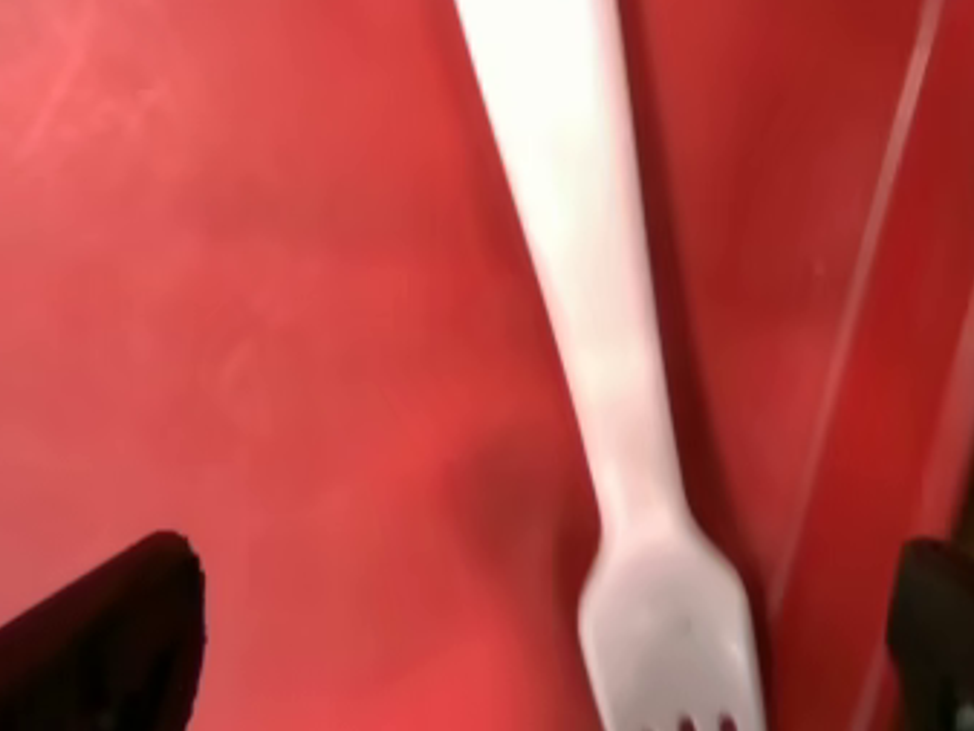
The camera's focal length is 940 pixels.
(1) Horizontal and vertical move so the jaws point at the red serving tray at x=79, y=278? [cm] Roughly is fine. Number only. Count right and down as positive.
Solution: (-7, -1)
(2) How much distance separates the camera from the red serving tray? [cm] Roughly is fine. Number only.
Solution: 14
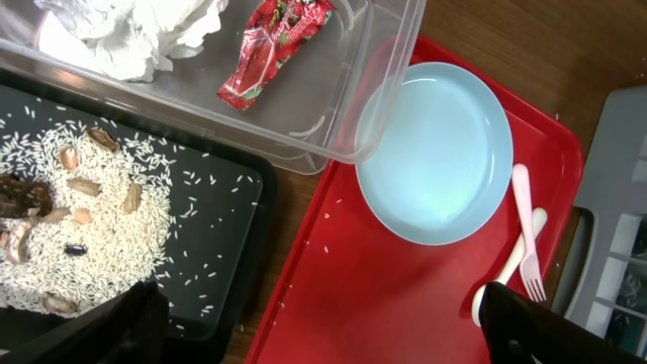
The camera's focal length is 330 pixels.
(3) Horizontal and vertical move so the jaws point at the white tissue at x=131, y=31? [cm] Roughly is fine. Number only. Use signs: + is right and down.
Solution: (-15, -7)
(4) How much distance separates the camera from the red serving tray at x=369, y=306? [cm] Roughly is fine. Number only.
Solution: 34
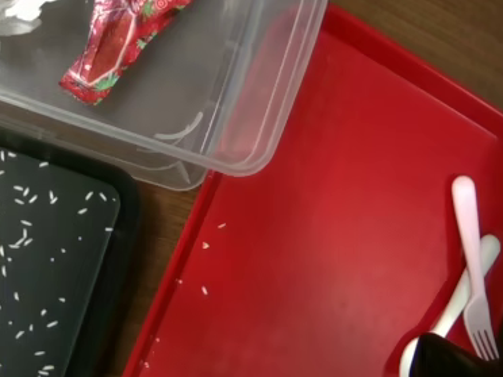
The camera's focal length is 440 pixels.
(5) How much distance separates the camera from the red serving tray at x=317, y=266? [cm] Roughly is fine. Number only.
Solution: 35
